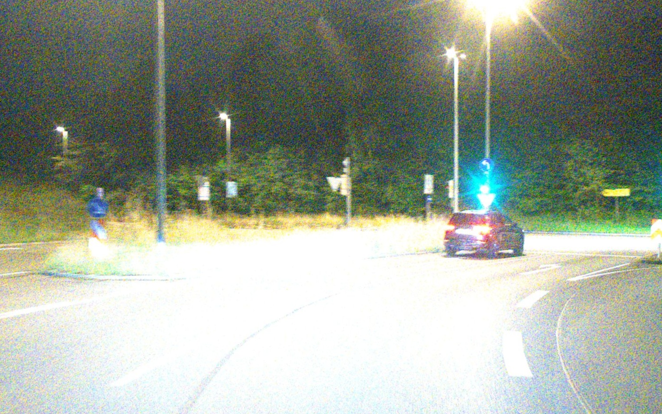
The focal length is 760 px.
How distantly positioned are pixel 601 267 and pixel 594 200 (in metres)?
38.4

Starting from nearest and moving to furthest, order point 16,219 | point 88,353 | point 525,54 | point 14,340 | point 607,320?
1. point 88,353
2. point 14,340
3. point 607,320
4. point 16,219
5. point 525,54

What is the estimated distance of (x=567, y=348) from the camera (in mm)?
9267

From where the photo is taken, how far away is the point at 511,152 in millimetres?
62990

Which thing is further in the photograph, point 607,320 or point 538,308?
point 538,308

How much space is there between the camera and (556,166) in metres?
61.8

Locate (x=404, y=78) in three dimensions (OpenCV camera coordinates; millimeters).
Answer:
(7630, -12610, 78837)

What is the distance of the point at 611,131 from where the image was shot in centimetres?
5812

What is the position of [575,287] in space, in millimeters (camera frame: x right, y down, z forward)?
(5392, 1694, 16811)

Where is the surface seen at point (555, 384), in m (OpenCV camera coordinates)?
(2.12, 1.60, 7.20)

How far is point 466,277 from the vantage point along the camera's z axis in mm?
18483

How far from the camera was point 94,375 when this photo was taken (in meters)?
6.87

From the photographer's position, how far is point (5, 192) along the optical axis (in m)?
33.7

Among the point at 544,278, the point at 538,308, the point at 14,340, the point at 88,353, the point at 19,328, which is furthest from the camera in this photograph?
the point at 544,278

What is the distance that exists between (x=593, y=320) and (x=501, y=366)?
14.4ft

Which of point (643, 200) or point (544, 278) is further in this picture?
point (643, 200)

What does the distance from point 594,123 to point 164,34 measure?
160ft

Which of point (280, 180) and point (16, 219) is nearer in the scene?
point (16, 219)

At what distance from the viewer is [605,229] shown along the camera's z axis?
5550 centimetres

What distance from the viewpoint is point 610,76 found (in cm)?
6524

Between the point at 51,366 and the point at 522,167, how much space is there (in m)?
59.1

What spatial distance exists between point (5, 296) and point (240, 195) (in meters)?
66.5

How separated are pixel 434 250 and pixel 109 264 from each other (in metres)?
14.8
